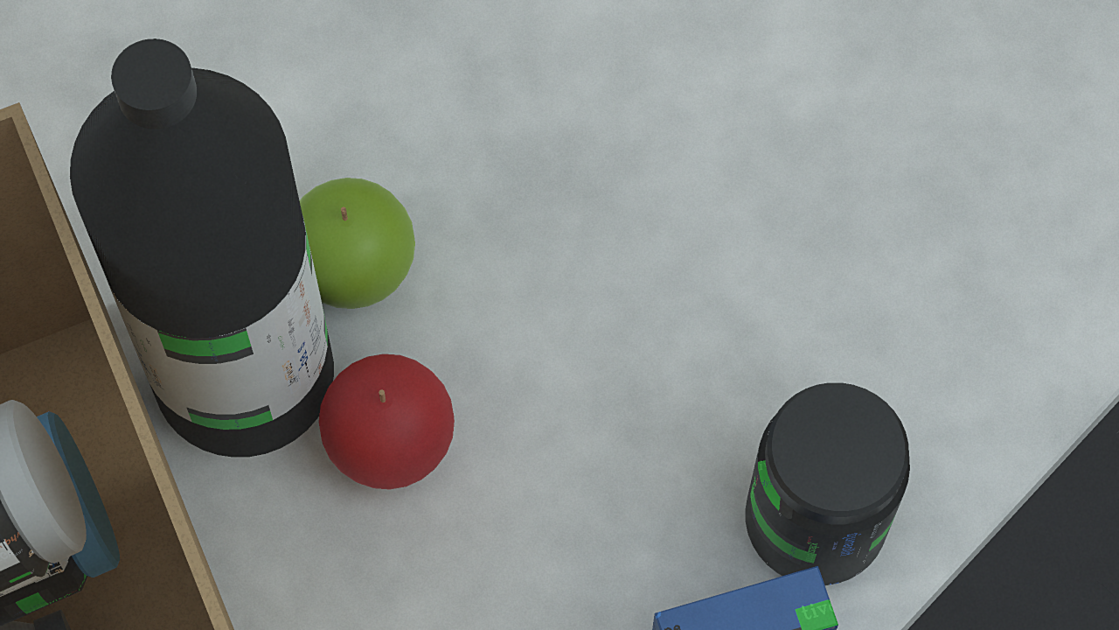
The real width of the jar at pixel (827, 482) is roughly seven centimetres.
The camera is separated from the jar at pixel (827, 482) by one hundred eleven centimetres.
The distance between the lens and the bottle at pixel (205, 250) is one hundred one centimetres.
